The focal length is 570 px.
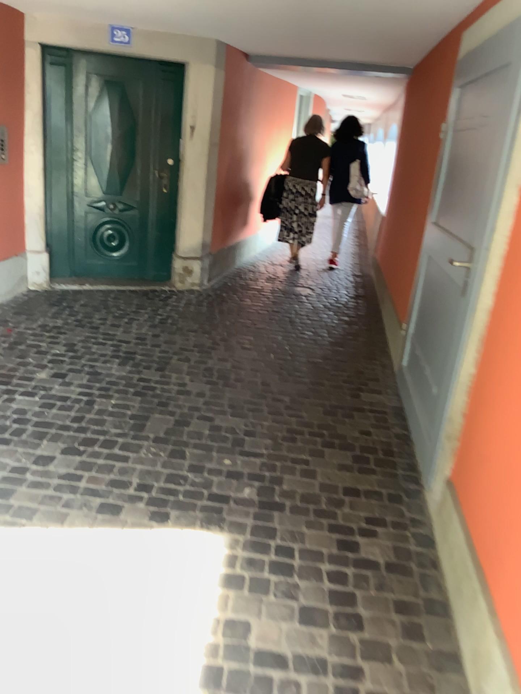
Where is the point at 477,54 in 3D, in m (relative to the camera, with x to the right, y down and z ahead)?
(1.03, -1.35, 2.71)

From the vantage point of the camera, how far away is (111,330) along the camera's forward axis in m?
4.14

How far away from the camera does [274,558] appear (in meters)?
2.10

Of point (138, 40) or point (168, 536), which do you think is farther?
point (138, 40)

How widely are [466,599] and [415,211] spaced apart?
346cm

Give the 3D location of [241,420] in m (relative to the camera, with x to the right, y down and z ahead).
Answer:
(-0.10, 0.43, 3.09)

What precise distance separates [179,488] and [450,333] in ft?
4.47

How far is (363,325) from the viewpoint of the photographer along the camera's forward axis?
467 cm

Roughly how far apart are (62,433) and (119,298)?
2293 mm

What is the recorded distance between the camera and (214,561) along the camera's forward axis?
2.06 meters

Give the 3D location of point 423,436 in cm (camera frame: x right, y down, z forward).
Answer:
(79, 47, 277)

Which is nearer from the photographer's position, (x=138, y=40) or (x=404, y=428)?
(x=404, y=428)

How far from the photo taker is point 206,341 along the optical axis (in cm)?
410

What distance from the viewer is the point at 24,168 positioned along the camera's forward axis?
4.43 m

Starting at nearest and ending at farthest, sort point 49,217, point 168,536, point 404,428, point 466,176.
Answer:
1. point 168,536
2. point 466,176
3. point 404,428
4. point 49,217

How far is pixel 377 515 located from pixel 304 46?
3693 millimetres

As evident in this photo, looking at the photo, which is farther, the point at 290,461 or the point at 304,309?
the point at 304,309

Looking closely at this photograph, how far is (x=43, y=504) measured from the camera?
2244 mm

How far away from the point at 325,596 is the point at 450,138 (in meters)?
2.47

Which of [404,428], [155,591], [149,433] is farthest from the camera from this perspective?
[404,428]

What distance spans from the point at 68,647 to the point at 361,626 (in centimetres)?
90

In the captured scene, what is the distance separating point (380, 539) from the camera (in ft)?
7.38

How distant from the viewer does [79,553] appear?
2.01 metres
